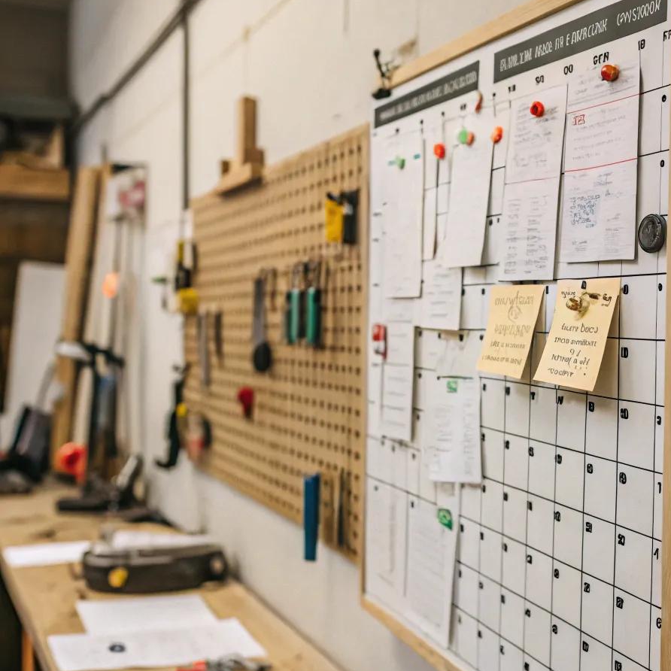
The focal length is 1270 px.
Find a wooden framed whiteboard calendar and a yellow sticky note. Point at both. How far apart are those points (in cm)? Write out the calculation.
Wooden framed whiteboard calendar: at (550, 464), depth ≈ 130.4 cm
Yellow sticky note: at (578, 333), depth ≈ 123.7 cm
Offset across the image ≈ 13.3 cm
Depth offset = 130.4 − 123.7 = 6.7 cm
Total distance = √(offset across the image² + depth offset²) = √(13.3² + 6.7²) = 14.9 cm
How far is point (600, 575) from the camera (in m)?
1.23
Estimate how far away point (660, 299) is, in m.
1.15
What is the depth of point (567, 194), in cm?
126.2
